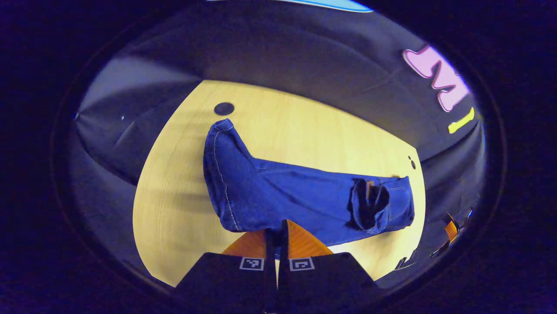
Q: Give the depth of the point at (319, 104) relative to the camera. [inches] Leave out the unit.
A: 15.4
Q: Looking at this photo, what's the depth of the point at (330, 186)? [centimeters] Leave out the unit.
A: 29.0
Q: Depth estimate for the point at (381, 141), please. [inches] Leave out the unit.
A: 16.6
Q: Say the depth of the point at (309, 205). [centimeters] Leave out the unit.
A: 25.8
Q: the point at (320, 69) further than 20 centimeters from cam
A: Yes
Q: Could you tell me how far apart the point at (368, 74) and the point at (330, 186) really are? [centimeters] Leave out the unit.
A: 31.1
